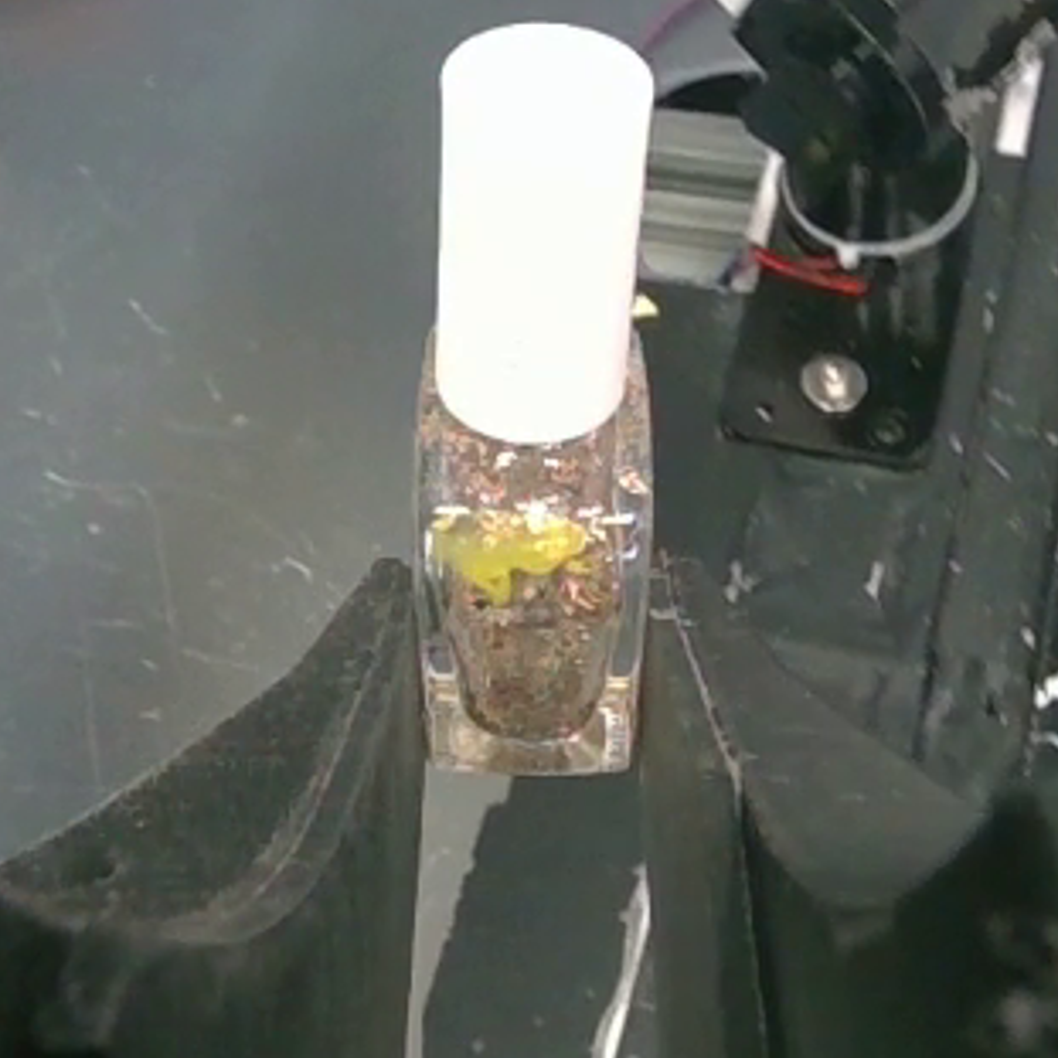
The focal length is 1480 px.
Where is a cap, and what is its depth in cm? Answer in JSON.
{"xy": [542, 86], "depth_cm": 10.6}
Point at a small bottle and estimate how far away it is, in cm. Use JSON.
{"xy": [532, 396], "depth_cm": 12.0}
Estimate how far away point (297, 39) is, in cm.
61.9
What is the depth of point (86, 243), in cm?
59.1
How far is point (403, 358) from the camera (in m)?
0.53
